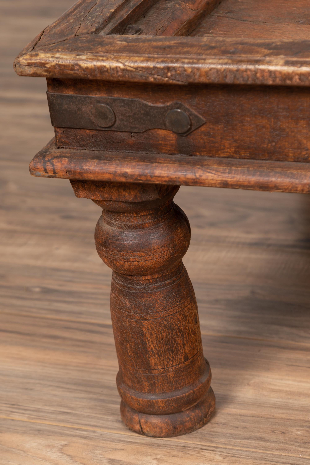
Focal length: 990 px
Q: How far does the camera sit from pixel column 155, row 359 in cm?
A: About 97.6 centimeters
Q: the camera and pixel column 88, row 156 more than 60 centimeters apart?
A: Yes
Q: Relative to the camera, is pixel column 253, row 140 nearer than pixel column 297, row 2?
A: Yes
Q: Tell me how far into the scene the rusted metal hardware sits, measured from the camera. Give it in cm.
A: About 84.8 centimeters
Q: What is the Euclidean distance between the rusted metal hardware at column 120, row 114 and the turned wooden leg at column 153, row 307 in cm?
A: About 20.5 centimeters
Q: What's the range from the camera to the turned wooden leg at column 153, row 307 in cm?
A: About 95.5 centimeters
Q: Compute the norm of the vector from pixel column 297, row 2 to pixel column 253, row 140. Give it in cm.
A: About 24.4 centimeters
